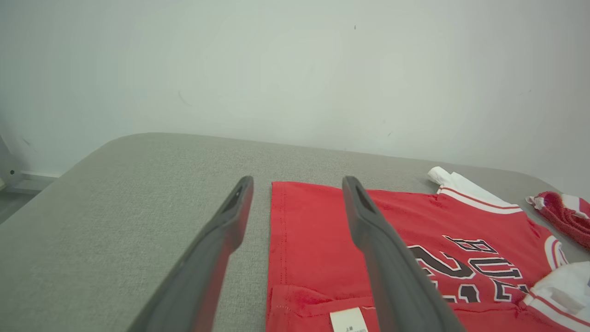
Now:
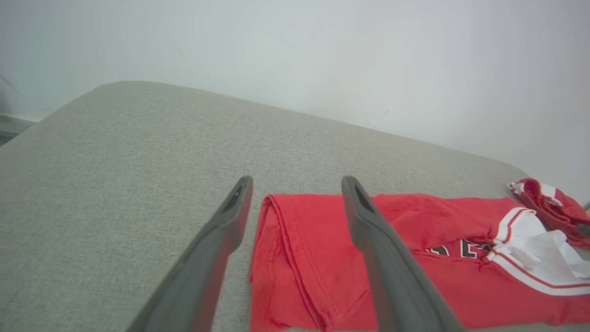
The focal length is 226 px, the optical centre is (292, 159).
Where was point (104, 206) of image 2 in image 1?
[108, 273]
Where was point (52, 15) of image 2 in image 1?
[63, 79]
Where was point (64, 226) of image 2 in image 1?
[69, 297]
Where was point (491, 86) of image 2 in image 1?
[493, 96]
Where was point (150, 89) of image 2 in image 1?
[154, 141]
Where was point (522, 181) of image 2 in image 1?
[542, 195]
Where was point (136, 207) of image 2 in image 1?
[139, 271]
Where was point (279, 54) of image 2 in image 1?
[276, 91]
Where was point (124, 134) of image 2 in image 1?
[129, 192]
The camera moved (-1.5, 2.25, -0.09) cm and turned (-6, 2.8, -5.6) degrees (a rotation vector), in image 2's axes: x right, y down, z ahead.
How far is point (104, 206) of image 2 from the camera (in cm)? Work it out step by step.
Match in image 1: (108, 273)
Lens distortion: too large to triangulate
Depth ≈ 19.5 cm
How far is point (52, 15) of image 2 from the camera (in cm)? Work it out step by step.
Match in image 1: (63, 79)
Lens distortion: too large to triangulate
Depth ≈ 45.4 cm
